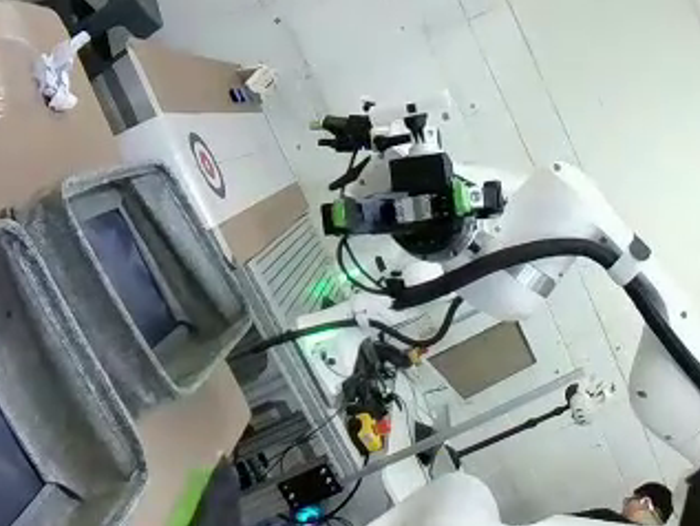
Question: Estimate how far from the lens pixel column 522, row 341 is. In cm, please. Leave out the unit.
Answer: 285

Question: nearer the camera? pixel column 206, row 195 or pixel column 27, row 412
Answer: pixel column 27, row 412

Question: What distance is pixel column 155, row 58 from the camera at, in cm? Leave out the unit.
Answer: 197

Question: For this image, determine the depth of pixel column 29, row 303. In cm, please. Leave out the unit.
Answer: 57

Question: What is the Euclidean distance between pixel column 416, row 394 and pixel column 29, row 303, in cm? Leave out the unit.
Answer: 210

Question: the camera and pixel column 416, row 394 more than 530 centimetres apart?
Answer: No.

